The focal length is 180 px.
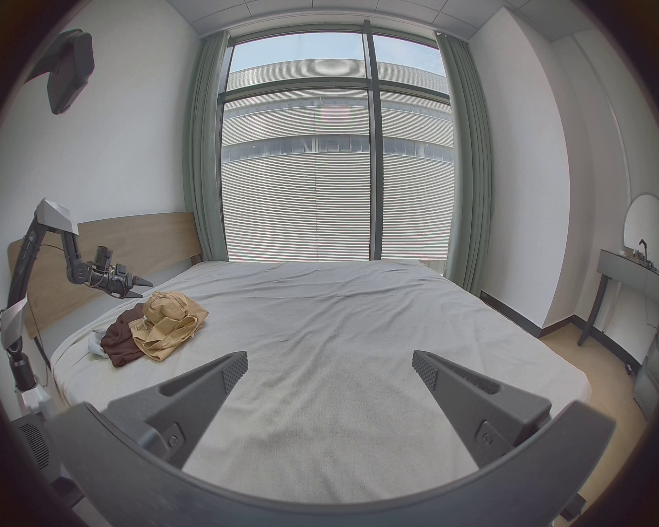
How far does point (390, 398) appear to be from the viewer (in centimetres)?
31.9

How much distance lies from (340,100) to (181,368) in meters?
2.042

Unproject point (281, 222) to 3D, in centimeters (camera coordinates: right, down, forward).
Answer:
(-41.7, -36.6, 153.0)

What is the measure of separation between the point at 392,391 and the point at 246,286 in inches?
34.89

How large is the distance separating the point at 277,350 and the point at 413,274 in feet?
3.170

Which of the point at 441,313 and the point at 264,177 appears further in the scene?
the point at 264,177

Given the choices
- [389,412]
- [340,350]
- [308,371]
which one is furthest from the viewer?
[340,350]

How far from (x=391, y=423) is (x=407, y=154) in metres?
1.691

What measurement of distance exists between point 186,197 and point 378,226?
174.5 cm

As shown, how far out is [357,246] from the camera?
5.277 feet

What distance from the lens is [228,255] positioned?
5.180ft

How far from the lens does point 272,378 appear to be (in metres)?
0.390

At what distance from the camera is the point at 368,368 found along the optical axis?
0.415m

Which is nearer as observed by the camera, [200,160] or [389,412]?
[389,412]

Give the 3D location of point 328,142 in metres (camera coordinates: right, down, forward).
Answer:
(-0.007, -1.043, 1.367)

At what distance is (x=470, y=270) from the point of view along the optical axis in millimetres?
1347

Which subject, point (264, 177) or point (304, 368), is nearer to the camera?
point (304, 368)

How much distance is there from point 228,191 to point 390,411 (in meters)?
1.841

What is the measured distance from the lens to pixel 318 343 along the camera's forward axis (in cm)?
51.8

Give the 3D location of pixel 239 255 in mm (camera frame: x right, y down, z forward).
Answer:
(-855, -80, 1587)

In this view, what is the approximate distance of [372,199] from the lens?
1.454 metres

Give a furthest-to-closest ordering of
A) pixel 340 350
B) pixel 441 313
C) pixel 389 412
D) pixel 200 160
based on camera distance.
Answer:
pixel 200 160
pixel 441 313
pixel 340 350
pixel 389 412

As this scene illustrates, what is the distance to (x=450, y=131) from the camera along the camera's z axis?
1.196 meters
